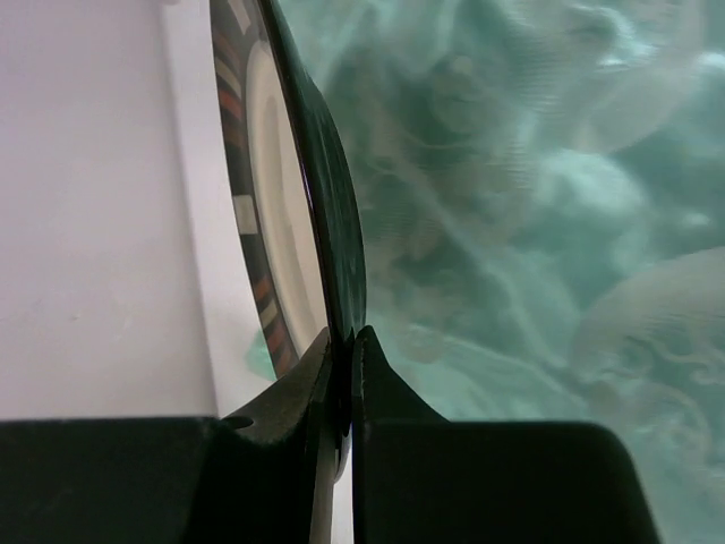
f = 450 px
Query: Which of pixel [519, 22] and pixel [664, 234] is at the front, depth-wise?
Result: Pixel [664, 234].
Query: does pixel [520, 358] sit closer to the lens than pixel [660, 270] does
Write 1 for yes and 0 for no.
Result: 0
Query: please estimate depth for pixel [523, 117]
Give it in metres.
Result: 0.201 m.
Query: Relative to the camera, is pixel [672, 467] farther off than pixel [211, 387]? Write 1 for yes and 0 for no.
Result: 0
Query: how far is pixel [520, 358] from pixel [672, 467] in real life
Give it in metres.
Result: 0.076 m.
